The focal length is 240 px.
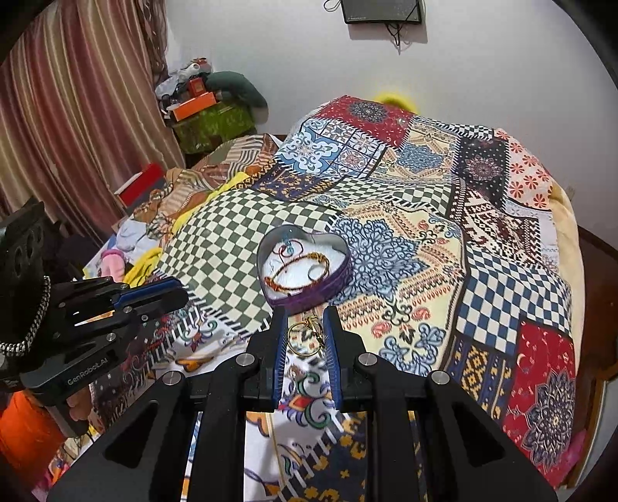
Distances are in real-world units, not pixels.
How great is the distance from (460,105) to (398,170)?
3.131 ft

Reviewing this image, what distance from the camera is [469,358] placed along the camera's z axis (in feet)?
0.533

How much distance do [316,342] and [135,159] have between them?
1896 millimetres

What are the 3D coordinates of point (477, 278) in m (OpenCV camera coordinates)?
(0.180, 0.024, 0.194)

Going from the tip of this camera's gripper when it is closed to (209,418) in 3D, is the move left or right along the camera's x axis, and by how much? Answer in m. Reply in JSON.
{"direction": "left", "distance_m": 0.026}

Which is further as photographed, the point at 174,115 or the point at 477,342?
the point at 174,115

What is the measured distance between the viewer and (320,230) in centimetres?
29.8

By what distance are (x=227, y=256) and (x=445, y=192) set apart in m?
0.339

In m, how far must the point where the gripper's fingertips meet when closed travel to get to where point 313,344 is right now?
0.070

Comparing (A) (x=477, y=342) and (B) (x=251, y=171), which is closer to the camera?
(A) (x=477, y=342)

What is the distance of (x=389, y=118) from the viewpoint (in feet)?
1.799

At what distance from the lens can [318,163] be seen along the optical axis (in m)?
0.483

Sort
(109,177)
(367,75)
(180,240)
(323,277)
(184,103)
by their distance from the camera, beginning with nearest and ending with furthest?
1. (323,277)
2. (180,240)
3. (367,75)
4. (184,103)
5. (109,177)

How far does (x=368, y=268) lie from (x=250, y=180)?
28.5 cm

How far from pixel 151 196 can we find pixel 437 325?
1.057 meters

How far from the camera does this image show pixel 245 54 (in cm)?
118.0

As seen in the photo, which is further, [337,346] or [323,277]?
[323,277]

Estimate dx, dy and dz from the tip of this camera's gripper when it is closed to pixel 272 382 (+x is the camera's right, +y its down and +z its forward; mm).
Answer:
(-10, 5, -59)

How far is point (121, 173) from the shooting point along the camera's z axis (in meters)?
1.306

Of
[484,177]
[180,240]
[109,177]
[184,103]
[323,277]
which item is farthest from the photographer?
[109,177]

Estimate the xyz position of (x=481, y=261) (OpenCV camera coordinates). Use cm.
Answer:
(21.3, 0.7, 22.3)

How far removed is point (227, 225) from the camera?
33.1 cm

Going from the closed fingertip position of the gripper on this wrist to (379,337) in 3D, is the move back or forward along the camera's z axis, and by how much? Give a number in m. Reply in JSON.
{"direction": "forward", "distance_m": 0.051}

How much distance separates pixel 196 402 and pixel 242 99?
5.795 ft

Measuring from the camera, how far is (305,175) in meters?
0.443

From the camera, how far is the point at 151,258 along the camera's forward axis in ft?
1.960

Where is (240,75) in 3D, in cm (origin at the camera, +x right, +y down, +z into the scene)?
(-39.9, -119.3, 121.6)
